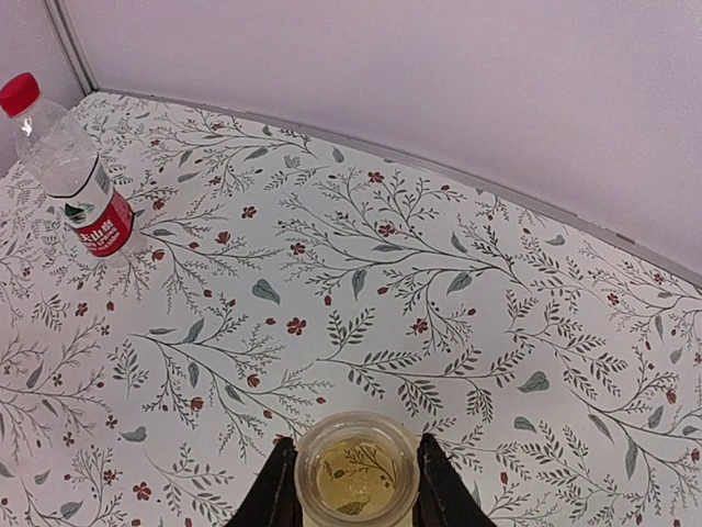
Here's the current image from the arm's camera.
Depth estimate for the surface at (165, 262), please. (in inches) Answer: 13.9in
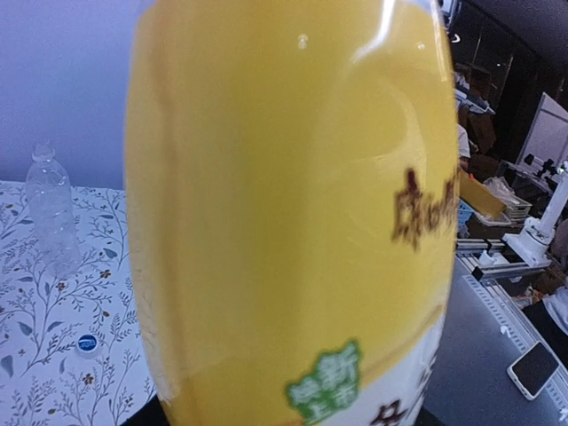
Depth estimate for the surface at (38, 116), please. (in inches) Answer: 20.8in
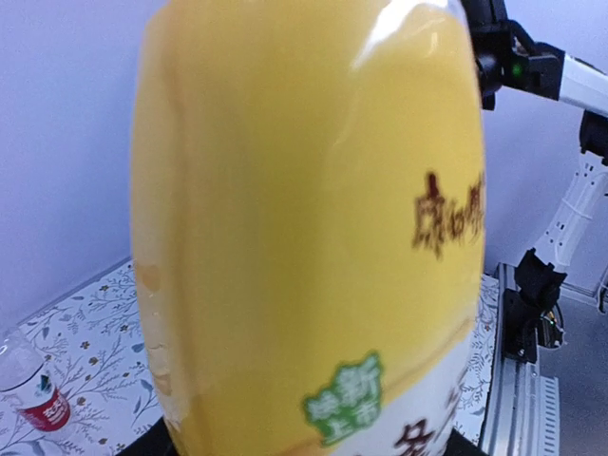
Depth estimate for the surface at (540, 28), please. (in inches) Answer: 17.5in
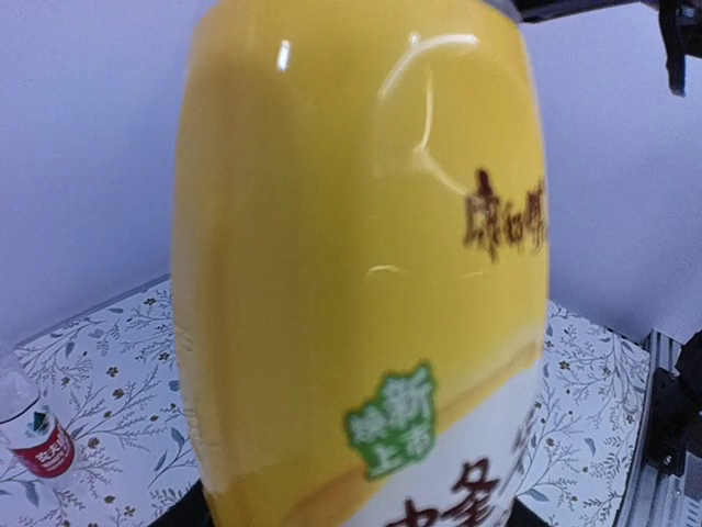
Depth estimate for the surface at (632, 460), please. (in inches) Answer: 12.6in
